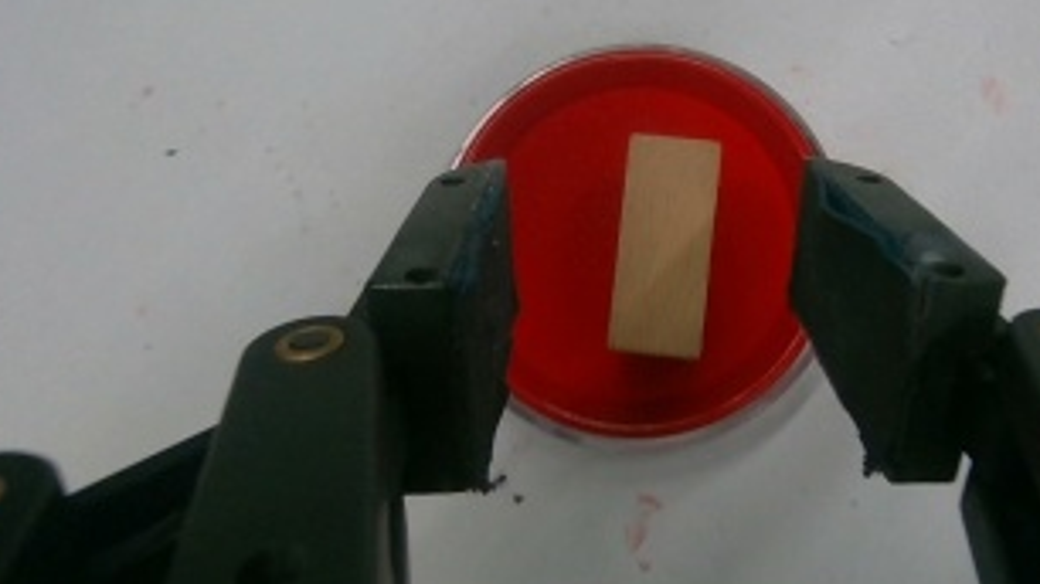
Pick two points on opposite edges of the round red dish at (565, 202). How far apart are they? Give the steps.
Physical span ≈ 7.4 cm
Edge pixels: (615, 52), (699, 427)
Span in the image = √((699 - 615)² + (427 - 52)²) = 384 px
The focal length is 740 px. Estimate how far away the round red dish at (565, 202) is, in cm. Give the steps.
Distance from the camera = focal length · physical span / span in the image = 740 · 7.4 / 384 = 14.3 cm
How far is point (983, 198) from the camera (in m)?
0.152
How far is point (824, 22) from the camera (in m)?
0.159
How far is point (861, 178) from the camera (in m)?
0.103
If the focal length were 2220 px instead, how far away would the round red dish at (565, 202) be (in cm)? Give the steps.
Distance from the camera = focal length · physical span / span in the image = 2220 · 7.4 / 384 = 42.8 cm
